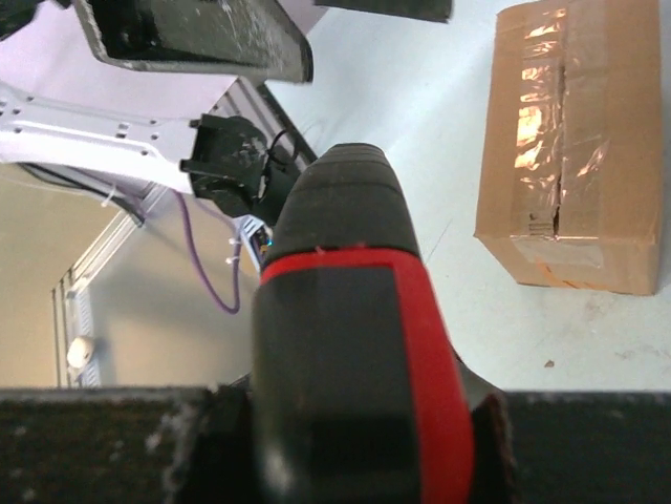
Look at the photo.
depth to point (597, 405): 3.3 cm
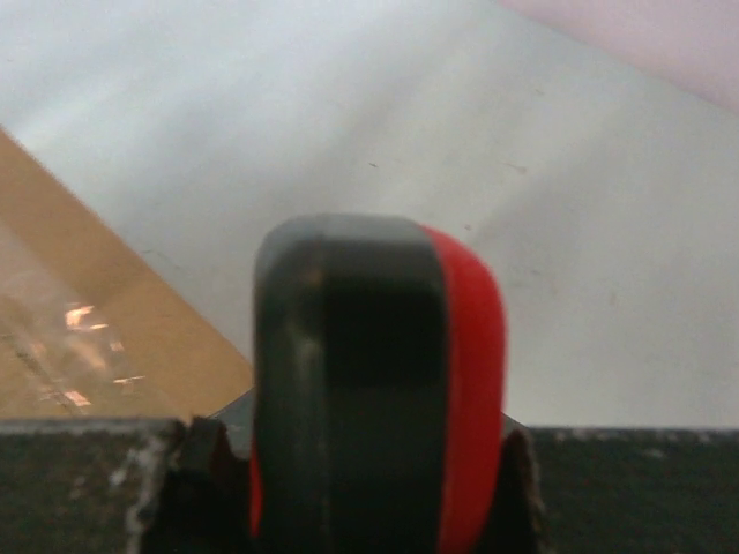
depth to point (9, 284): 16.5 cm
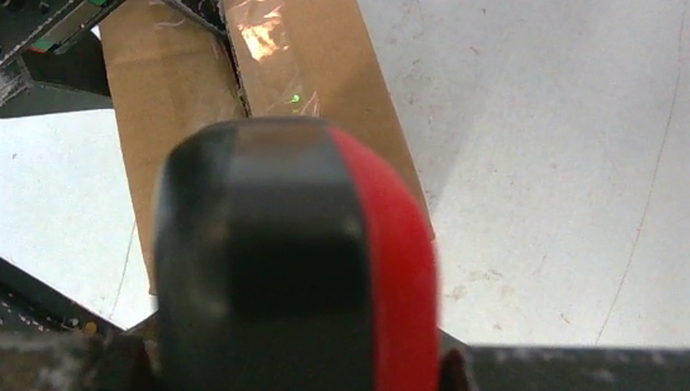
depth to point (416, 102): 32.9 cm
